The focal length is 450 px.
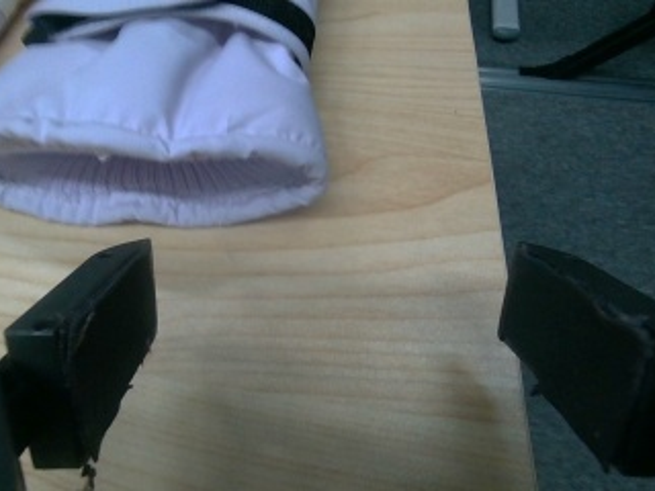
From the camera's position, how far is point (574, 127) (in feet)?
3.630

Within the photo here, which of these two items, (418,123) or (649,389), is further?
(418,123)

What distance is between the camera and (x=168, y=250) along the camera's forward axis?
0.439 ft

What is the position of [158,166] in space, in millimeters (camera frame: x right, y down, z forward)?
(-50, -23, 127)

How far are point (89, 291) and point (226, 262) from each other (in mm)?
65

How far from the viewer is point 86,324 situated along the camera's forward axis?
0.063 metres

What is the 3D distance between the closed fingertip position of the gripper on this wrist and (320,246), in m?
0.024

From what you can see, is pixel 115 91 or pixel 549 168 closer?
pixel 115 91

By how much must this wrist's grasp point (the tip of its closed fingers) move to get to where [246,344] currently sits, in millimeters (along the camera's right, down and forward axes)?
(-19, 20, 4)

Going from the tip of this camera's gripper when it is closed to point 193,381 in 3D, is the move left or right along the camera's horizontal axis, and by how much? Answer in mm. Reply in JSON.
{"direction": "left", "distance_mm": 32}

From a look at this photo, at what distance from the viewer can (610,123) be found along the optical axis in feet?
3.671

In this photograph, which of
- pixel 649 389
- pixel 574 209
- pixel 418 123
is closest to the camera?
pixel 649 389

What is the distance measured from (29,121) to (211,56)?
0.181ft

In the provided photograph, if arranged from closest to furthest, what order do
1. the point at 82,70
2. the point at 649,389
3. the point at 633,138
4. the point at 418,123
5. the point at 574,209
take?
the point at 649,389 < the point at 82,70 < the point at 418,123 < the point at 574,209 < the point at 633,138

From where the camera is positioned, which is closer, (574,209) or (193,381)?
(193,381)

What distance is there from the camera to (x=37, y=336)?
0.056 m

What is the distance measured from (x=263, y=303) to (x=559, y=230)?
941mm

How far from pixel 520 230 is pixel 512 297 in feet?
2.982

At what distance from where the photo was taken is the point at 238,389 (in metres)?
0.110

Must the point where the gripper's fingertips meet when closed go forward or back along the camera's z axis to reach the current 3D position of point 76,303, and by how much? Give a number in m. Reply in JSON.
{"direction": "back", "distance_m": 0.049}

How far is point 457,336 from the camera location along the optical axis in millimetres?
120

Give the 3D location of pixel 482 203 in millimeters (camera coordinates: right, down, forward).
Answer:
(49, -13, 147)

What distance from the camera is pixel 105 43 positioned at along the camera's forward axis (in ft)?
0.437

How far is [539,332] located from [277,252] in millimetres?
75

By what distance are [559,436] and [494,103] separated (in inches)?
30.94

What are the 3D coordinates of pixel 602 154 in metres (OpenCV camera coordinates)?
(0.614, -0.205, 1.060)

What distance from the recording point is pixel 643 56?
1275 mm
